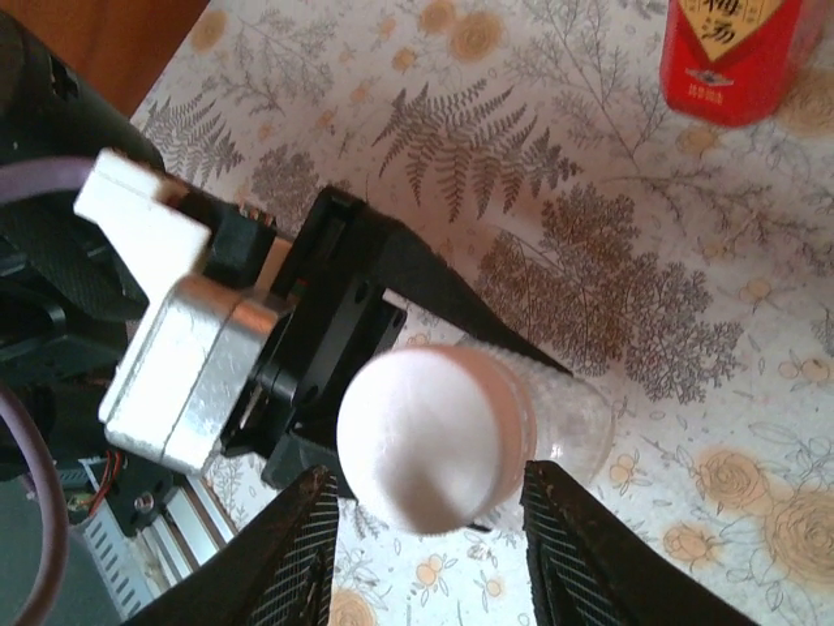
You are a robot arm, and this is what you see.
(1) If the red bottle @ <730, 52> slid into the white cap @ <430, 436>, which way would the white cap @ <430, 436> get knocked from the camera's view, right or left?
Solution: left
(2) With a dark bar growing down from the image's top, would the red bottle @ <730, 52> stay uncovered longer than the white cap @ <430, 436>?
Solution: no
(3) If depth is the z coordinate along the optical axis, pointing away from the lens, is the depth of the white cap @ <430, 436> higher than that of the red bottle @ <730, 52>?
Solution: no
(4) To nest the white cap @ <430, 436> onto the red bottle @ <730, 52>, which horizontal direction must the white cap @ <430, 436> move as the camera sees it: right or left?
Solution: right
